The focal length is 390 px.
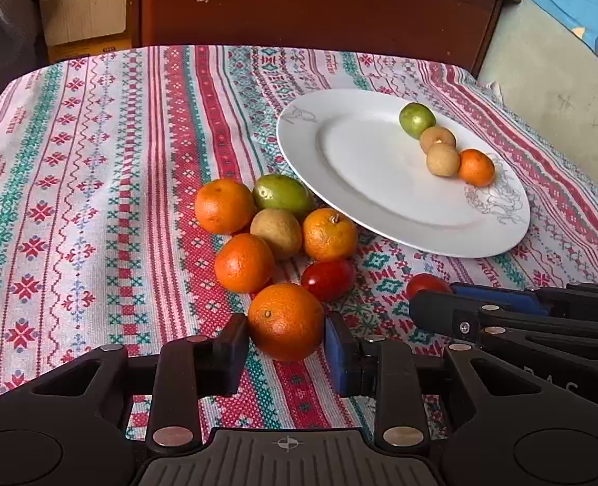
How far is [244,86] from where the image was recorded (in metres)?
0.34

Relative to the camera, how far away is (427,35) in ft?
1.39

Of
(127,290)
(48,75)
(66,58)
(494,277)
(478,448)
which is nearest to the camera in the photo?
(478,448)

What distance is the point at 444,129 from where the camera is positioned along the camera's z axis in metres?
0.29

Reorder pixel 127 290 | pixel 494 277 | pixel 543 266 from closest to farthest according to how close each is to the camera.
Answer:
pixel 127 290
pixel 494 277
pixel 543 266

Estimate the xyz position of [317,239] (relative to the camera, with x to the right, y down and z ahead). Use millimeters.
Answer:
(9, -2, 205)

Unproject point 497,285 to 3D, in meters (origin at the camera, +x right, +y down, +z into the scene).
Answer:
(0.123, 0.027, 0.221)

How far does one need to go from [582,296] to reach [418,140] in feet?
0.70

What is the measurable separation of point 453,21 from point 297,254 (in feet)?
1.32

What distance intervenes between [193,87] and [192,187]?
140mm

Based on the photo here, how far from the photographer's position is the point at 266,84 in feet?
1.15

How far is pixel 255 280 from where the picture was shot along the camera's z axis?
0.597ft

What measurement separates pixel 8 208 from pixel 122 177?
8.1 cm

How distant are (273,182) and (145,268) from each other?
8.5 cm

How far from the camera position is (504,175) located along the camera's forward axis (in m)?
0.30

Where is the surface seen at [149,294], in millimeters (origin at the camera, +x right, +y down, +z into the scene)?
(-75, 26, 185)

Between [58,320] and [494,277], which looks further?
[494,277]

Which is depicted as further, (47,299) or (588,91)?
(588,91)

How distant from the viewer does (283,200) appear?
219mm

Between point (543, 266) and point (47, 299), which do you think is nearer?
point (47, 299)

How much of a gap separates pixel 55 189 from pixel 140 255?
0.274 feet

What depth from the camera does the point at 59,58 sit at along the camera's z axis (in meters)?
0.44

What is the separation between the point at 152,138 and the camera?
0.27 metres
